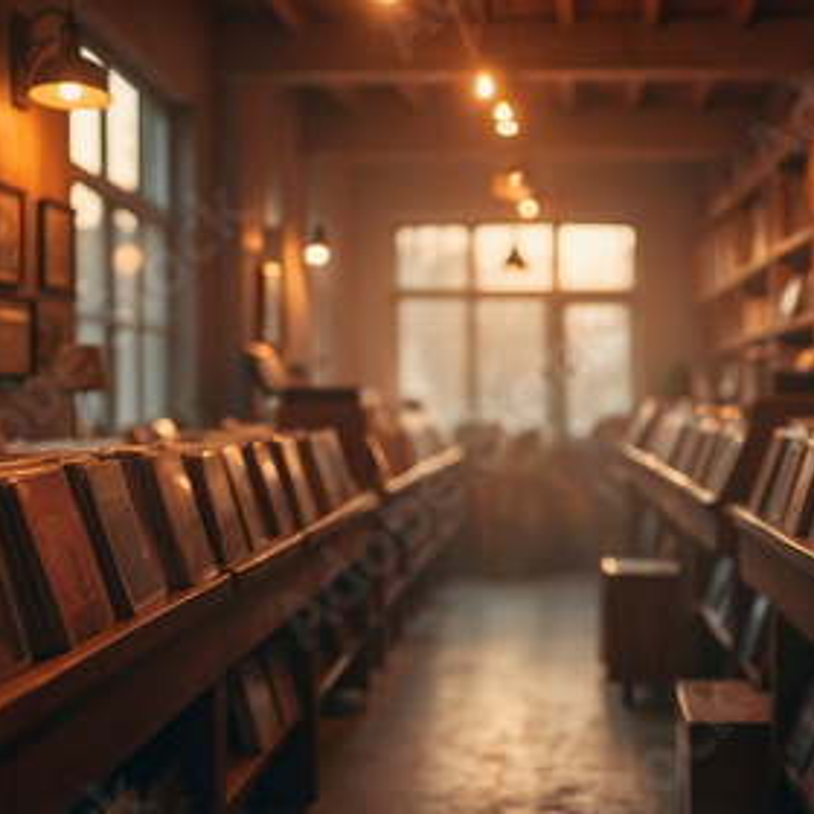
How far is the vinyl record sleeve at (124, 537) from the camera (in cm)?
188.7
